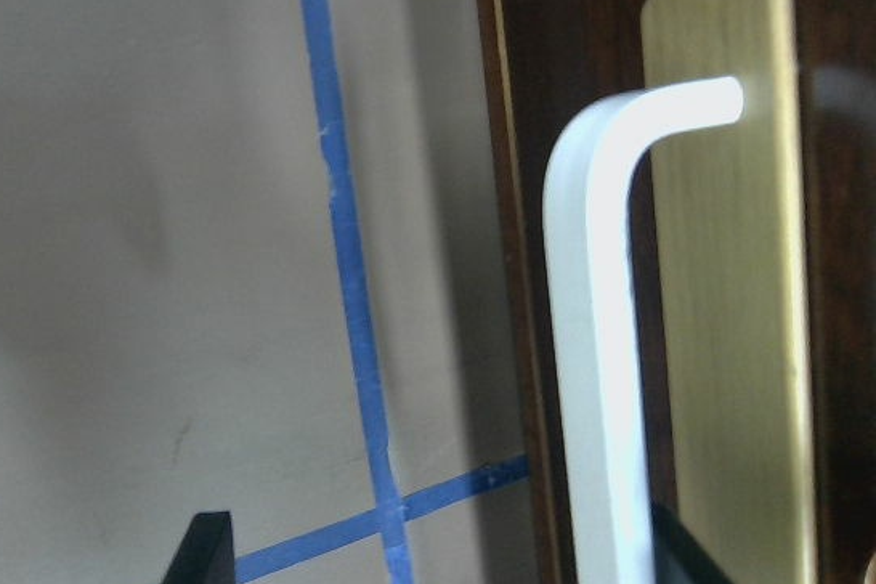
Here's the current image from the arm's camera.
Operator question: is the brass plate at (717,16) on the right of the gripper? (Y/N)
Y

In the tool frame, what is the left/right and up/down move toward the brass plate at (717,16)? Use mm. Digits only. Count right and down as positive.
(63, -111)

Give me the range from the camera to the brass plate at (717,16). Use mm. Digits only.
159

